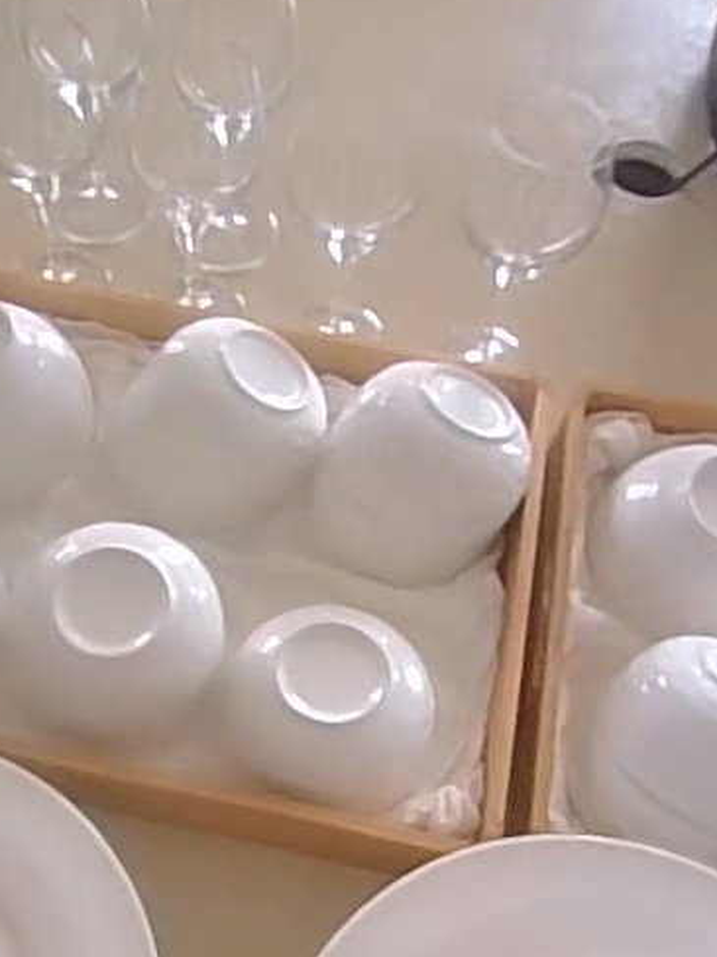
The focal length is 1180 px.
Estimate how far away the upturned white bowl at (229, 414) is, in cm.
64.4
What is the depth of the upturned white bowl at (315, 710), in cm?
57.3
